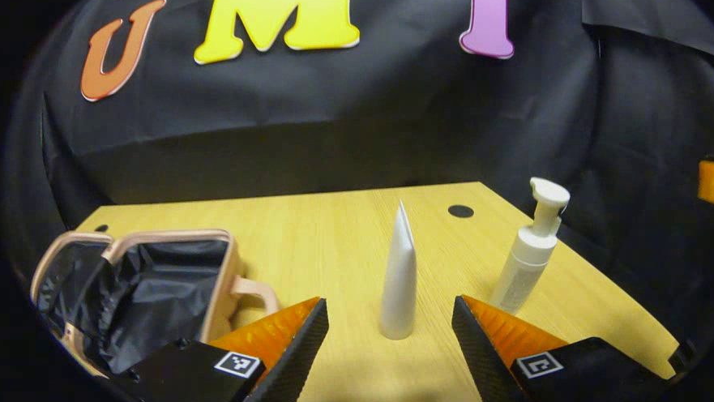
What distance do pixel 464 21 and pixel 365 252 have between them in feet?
1.790

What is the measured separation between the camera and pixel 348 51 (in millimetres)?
404

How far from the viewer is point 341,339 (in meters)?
0.237

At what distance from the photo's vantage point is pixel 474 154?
0.544 m

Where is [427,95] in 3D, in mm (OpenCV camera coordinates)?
(136, -243, 462)

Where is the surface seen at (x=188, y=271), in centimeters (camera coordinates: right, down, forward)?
(-23.7, 11.0, 28.6)

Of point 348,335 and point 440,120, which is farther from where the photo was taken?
point 440,120

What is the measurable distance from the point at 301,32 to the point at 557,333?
2.174ft

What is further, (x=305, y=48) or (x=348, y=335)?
(x=305, y=48)

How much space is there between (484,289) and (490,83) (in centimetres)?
47.3

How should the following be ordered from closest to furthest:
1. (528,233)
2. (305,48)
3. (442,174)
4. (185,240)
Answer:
(528,233)
(185,240)
(305,48)
(442,174)

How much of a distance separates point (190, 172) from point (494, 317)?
58.1 cm

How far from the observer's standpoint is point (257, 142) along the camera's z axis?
46.8 cm

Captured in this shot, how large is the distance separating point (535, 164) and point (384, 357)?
2.027ft

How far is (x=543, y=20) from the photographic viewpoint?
343mm

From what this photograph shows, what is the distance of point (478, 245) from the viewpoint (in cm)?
37.0

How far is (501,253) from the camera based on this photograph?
0.349 metres

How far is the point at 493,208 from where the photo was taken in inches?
18.72

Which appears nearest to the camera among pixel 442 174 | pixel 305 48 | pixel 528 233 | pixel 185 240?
pixel 528 233

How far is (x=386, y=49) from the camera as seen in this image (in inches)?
16.08

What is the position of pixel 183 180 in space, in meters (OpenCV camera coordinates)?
(-0.389, -0.046, 0.474)

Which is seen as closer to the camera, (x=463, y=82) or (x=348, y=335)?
(x=348, y=335)
